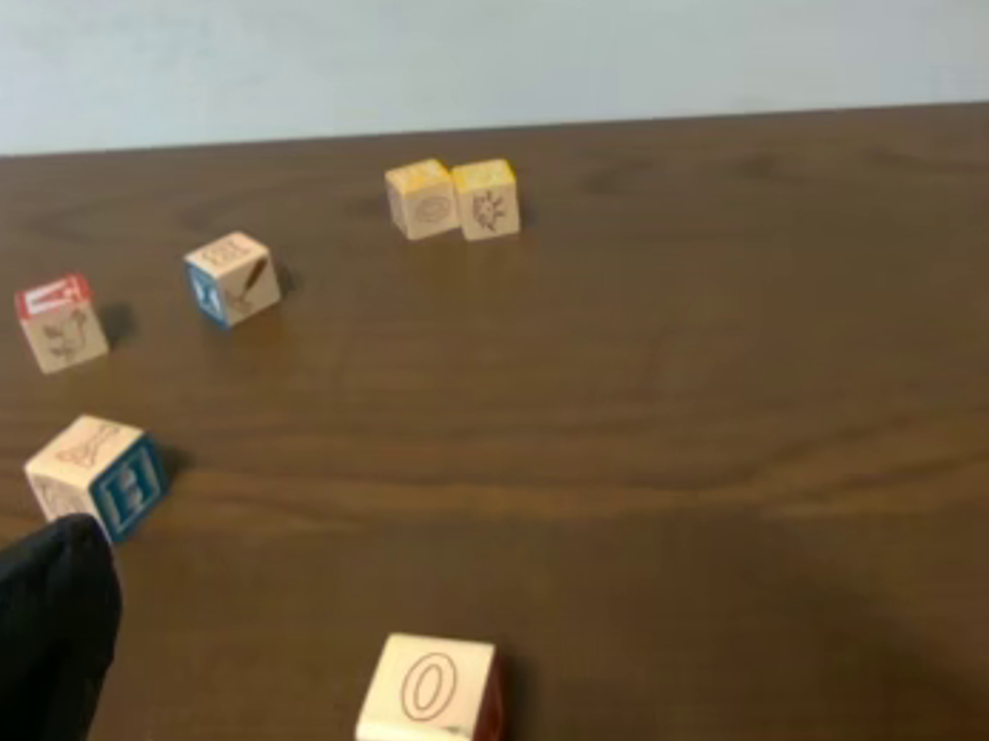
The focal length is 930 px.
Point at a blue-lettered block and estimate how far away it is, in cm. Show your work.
Pixel: (95, 474)
Edges: (57, 436), (142, 521)
Apparent span = √((142 − 57)² + (521 − 436)²) = 120 px
Physical span ≈ 4.2 cm
Distance from the camera = focal length × physical span ÷ apparent span = 930 × 4.2 ÷ 120 = 32.5 cm
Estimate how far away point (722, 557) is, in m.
0.30
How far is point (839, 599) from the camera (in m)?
0.28
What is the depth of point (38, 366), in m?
0.42
